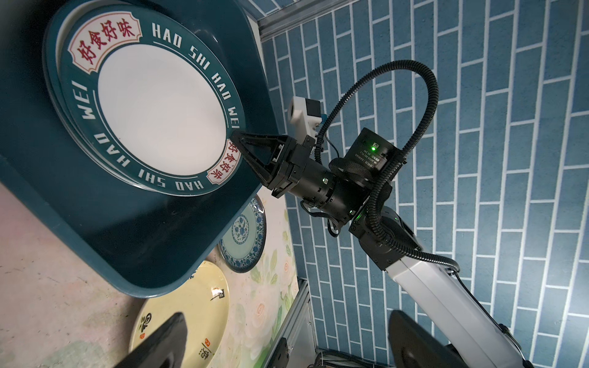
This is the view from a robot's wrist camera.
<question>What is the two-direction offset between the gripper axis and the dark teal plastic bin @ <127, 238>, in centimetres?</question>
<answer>Move 17.1 centimetres to the left and 4.7 centimetres down.</answer>
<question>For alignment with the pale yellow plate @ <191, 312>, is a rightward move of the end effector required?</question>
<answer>No</answer>
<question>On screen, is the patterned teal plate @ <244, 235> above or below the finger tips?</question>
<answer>In the image, the patterned teal plate @ <244, 235> is above the finger tips.</answer>
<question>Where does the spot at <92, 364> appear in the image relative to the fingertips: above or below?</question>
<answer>In the image, the spot at <92, 364> is below the fingertips.</answer>
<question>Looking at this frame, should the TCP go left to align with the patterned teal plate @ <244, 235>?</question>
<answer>Yes</answer>
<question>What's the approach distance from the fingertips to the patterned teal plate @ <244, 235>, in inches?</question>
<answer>Roughly 11.1 inches ahead of the tips.</answer>
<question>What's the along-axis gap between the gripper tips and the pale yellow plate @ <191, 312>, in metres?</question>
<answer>Close to 0.141 metres.</answer>
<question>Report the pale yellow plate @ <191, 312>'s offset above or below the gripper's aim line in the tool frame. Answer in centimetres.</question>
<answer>The up/down move of the end effector in its own frame that lines it up with the pale yellow plate @ <191, 312> is 18.0 centimetres down.</answer>
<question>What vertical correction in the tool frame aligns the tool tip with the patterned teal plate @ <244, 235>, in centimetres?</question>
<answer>The up/down move of the end effector in its own frame that lines it up with the patterned teal plate @ <244, 235> is 15.7 centimetres down.</answer>
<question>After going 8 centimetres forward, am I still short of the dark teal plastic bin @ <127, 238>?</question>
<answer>Yes</answer>
